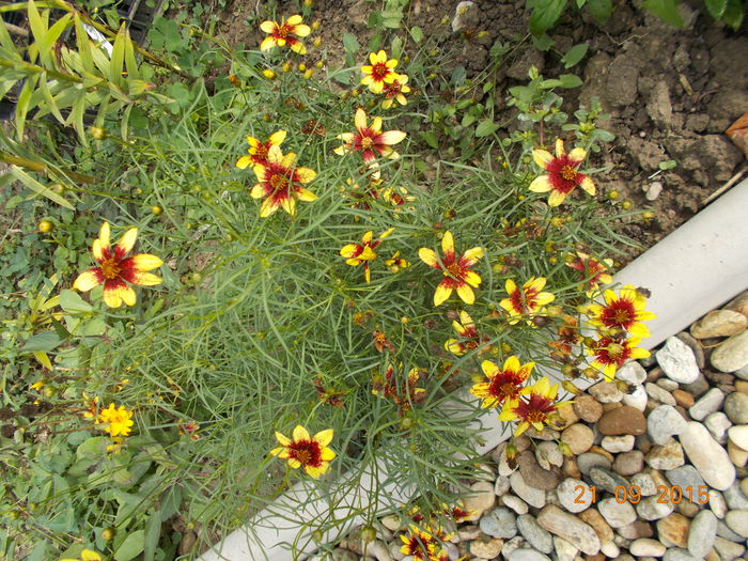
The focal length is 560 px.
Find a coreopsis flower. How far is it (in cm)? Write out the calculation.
Location: (119, 268)
Edges: (73, 289), (155, 255)
Size in pixels = sqrt((155 - 73)**2 + (289 - 255)**2) = 89 px
Real size ~ 4.5 cm
Distance = focal length * real size / size in pixels = 560 * 4.5 / 89 = 28.3 cm
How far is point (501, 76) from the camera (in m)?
0.43
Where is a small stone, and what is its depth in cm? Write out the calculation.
Location: (707, 456)
Edges: (687, 426), (729, 487)
Size in pixels = sqrt((729 - 687)**2 + (487 - 426)**2) = 74 px
Real size ~ 4.8 cm
Distance = focal length * real size / size in pixels = 560 * 4.8 / 74 = 36.3 cm
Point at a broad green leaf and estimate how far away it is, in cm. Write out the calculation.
Location: (40, 187)
Edges: (11, 169), (74, 209)
Size in pixels = sqrt((74 - 11)**2 + (209 - 169)**2) = 75 px
Real size ~ 3.9 cm
Distance = focal length * real size / size in pixels = 560 * 3.9 / 75 = 29.1 cm
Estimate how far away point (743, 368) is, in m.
0.37
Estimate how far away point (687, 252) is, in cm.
34.8
